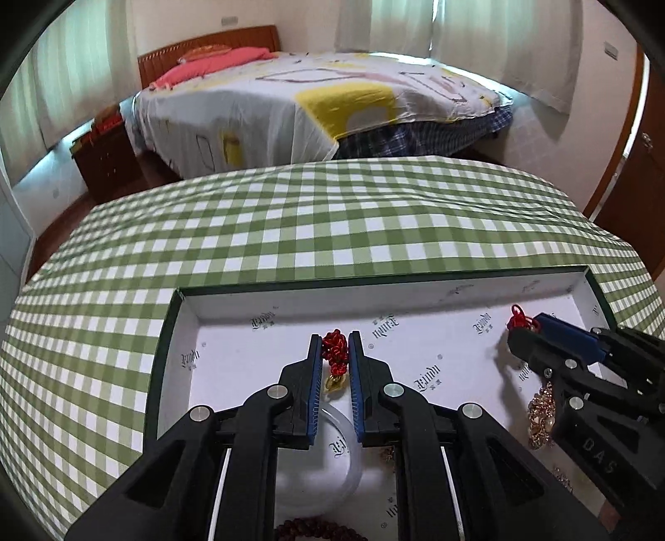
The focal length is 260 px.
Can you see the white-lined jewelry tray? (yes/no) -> yes
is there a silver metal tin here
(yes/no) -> no
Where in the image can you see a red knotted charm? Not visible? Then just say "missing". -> (335, 353)
